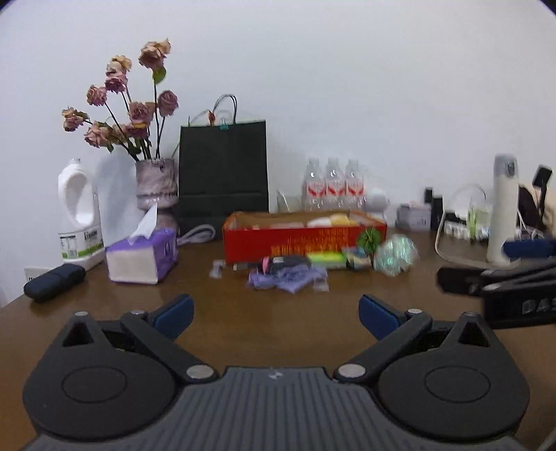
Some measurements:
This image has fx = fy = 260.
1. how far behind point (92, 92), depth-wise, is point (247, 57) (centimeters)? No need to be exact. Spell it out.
twenty centimetres
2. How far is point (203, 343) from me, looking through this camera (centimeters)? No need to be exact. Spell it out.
twenty-four centimetres
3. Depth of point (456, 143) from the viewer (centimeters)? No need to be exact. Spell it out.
seventy-eight centimetres
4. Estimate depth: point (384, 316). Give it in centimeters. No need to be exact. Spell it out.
eleven centimetres
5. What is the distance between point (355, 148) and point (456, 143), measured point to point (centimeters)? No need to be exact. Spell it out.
forty-four centimetres
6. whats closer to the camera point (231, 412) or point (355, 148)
point (231, 412)
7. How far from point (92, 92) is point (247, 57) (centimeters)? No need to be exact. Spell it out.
forty-nine centimetres
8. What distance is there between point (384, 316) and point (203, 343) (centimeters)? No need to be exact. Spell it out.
twenty centimetres
